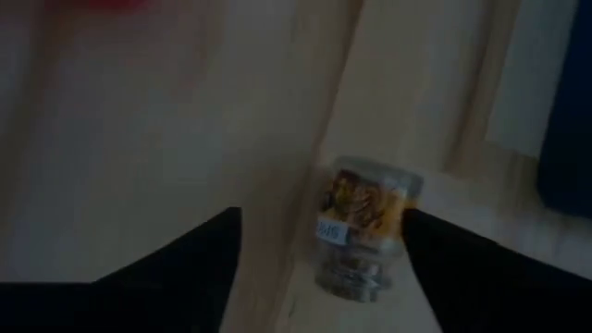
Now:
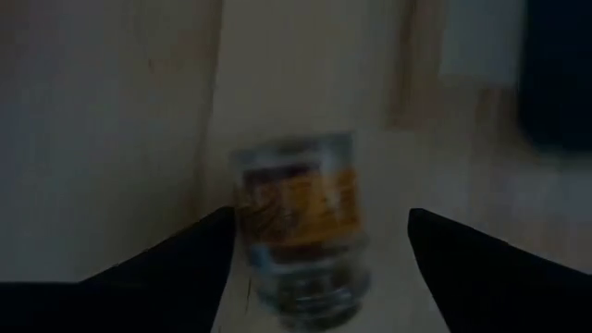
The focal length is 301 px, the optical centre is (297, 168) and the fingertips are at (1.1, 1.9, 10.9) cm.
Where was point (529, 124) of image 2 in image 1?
[543, 188]
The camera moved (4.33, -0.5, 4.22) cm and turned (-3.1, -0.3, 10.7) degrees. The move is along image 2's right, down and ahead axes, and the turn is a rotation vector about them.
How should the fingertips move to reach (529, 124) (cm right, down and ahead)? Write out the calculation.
Match in image 1: (543, 188)
Lens distortion: small, but the point shifts too little to triangulate reliably
Depth ≈ 13.6 cm
Right of the camera = (x - centre x) · depth / focal length = (529 - 297) · 13.6 / 301 = 10.5 cm
Down from the camera = (y - centre y) · depth / focal length = (124 - 168) · 13.6 / 301 = -2.0 cm
From the fingertips = (right, down, depth) - fingertips = (10.5, -2.0, 13.6) - (1.1, 1.9, 10.9) = (9.4, -3.9, 2.7) cm
Would the fingertips close on that exact spot? no
